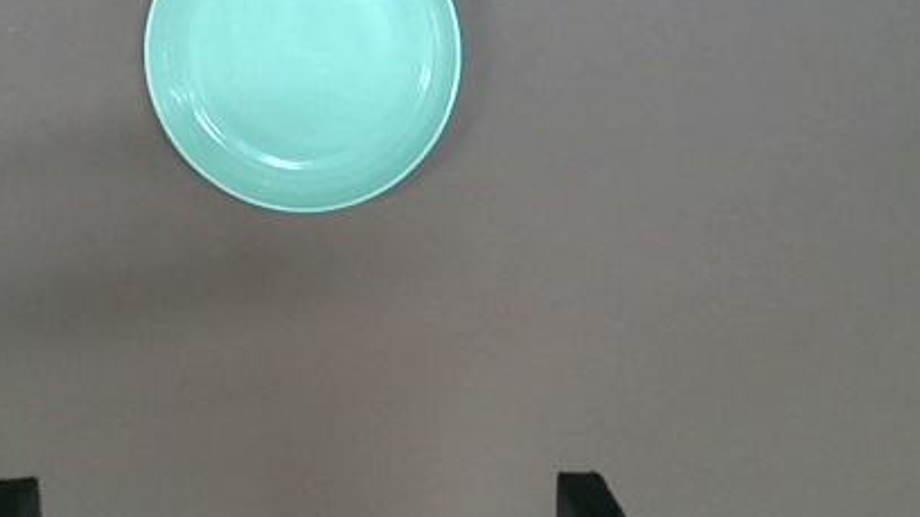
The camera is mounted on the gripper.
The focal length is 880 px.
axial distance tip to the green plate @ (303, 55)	16 in.
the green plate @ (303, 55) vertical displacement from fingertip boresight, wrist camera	3 in up.
